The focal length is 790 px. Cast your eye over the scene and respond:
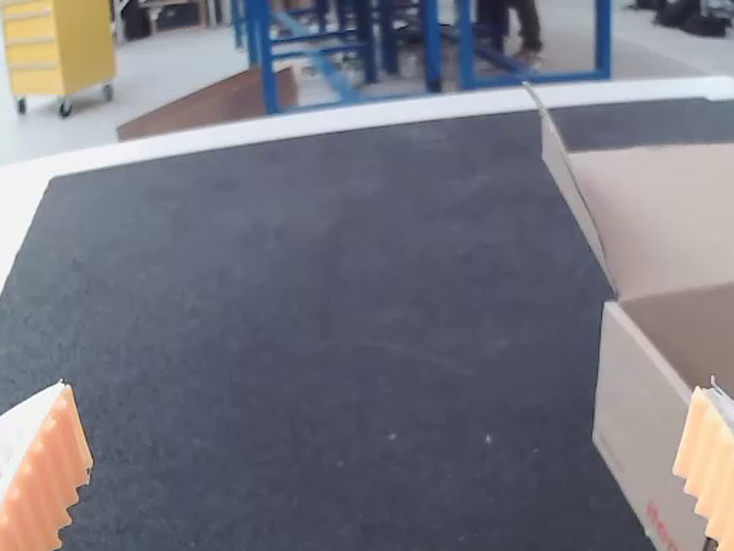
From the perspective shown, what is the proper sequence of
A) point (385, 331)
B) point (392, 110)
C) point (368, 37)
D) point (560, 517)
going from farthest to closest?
point (368, 37) → point (392, 110) → point (385, 331) → point (560, 517)

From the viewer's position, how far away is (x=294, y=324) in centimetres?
55.1

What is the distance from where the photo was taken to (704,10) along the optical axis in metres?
5.766

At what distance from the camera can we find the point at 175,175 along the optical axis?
0.864 meters

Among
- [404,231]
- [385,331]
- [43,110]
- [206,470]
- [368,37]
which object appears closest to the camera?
[206,470]

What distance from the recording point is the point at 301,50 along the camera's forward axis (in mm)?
4352

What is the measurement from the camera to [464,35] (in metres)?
3.197

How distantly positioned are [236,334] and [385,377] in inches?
4.68

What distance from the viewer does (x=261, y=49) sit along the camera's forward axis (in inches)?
120.79

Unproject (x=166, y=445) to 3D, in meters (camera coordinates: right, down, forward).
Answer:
(-0.116, 0.098, 0.435)

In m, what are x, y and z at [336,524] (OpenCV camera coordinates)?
(-0.015, 0.122, 0.372)

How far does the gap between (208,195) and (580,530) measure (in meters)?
0.556

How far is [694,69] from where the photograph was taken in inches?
183.21

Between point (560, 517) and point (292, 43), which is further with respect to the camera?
point (292, 43)

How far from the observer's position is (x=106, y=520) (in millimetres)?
377

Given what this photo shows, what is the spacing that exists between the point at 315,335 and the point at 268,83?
2.765 metres

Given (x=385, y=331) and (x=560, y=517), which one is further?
(x=385, y=331)

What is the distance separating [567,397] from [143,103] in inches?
170.94

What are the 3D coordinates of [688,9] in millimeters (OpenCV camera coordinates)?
(2742, -2288, 5908)

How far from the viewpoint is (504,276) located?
594 mm

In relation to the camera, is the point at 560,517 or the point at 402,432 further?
the point at 402,432

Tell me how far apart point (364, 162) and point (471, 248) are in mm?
250

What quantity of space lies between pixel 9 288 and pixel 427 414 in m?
0.406
